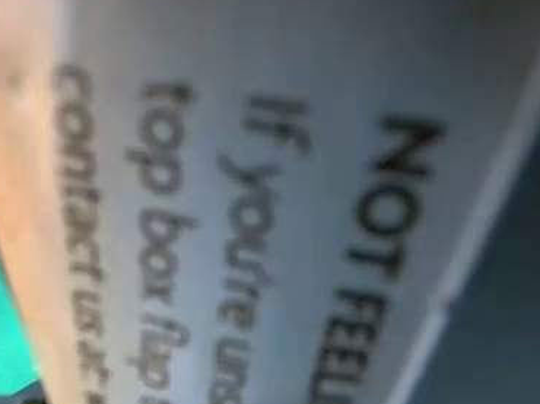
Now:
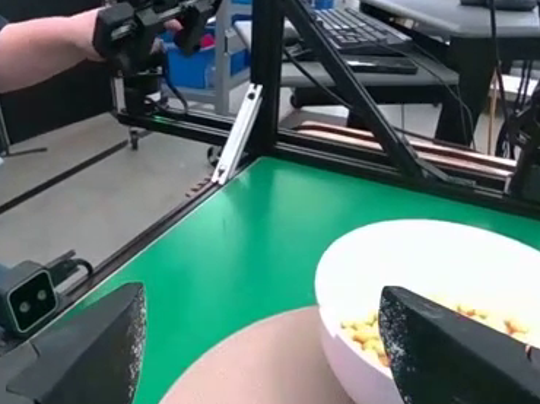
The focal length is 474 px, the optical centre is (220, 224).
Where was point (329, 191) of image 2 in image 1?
hidden
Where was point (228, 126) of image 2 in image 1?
hidden
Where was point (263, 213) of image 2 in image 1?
hidden
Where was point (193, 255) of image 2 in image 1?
hidden
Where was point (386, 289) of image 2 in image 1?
moved
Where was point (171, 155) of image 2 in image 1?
hidden
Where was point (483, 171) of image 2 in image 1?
hidden
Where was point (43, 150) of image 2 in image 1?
out of view
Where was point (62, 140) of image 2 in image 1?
out of view
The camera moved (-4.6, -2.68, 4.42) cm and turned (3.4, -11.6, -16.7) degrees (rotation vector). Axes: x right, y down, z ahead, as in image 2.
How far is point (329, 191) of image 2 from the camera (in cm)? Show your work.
Same point in image 1: hidden, so can't triangulate
Estimated depth ≈ 64.1 cm
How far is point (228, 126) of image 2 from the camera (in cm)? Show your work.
Same point in image 1: hidden, so can't triangulate
Estimated depth ≈ 81.2 cm
